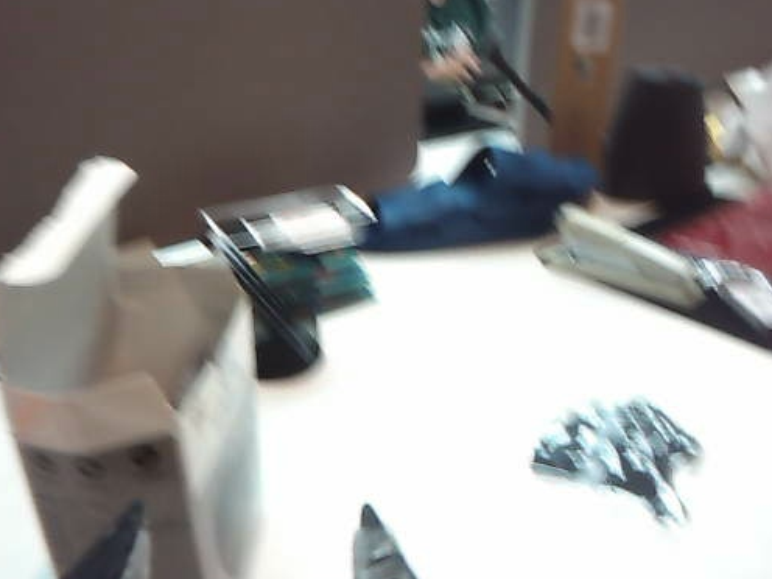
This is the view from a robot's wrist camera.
Input: The mask box at (143, 416) is how far from the camera? (Unit: inches)
Output: 12 in.
Input: The gripper needs to line up with the mask box at (143, 416); what side-to-side move does that take? (Unit: inches)
Output: Left by 3 in.
